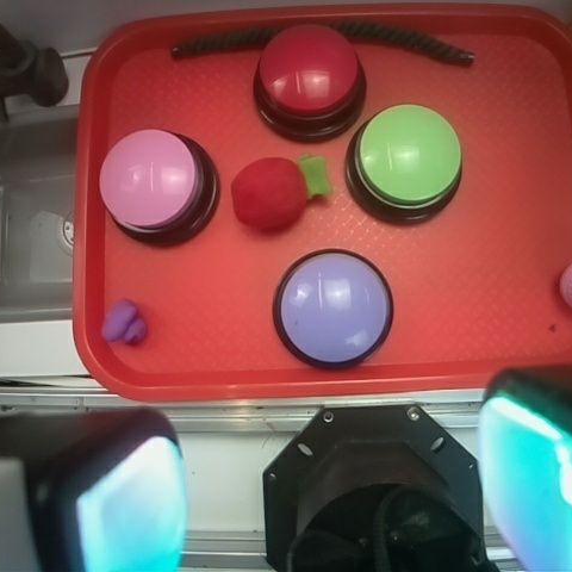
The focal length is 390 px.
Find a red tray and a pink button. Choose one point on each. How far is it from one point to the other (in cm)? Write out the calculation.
Red tray: at (471, 273), depth ≈ 29.5 cm
Pink button: at (148, 175), depth ≈ 26.8 cm
Offset in the image plane ≈ 24.2 cm
Depth offset = 29.5 - 26.8 = 2.7 cm
Straight-line distance = √(offset in the image plane² + depth offset²) = √(24.2² + 2.7²) = 24.4 cm
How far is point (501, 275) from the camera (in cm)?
29.5
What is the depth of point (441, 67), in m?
0.309
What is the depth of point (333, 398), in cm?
28.4
